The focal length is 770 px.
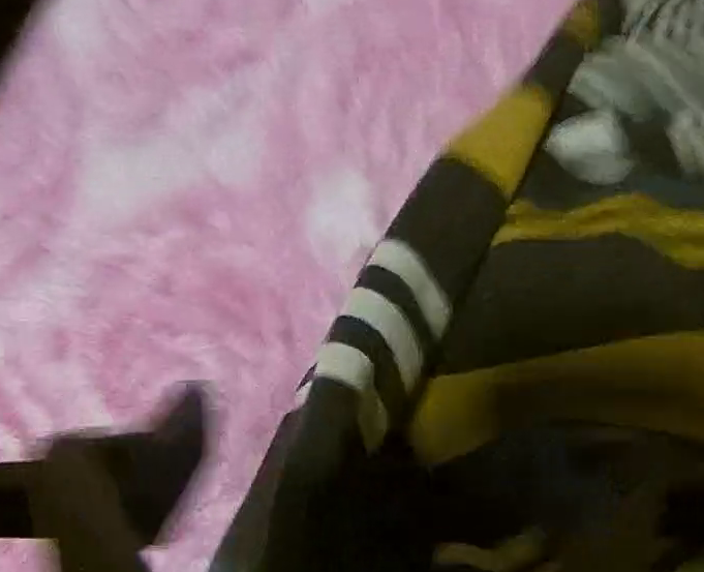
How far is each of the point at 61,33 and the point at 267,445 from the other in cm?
18.3

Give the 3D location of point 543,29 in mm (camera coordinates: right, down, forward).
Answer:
(69, -92, 263)

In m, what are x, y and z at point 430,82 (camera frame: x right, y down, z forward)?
(0.027, -0.071, 0.262)

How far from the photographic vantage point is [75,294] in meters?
0.254

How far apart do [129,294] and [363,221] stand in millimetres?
82

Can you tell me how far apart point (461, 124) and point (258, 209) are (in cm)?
7.4

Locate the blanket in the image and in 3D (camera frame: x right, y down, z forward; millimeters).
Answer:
(159,18), at (-75, -103, 281)

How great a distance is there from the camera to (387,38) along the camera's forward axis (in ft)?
0.880

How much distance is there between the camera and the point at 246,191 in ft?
0.847

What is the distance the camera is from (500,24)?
0.870 feet

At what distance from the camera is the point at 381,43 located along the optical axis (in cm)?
26.8

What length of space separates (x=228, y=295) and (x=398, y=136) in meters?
0.078

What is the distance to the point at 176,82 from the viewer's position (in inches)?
10.74

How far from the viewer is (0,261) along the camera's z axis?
0.854ft

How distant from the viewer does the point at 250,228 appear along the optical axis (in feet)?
0.835
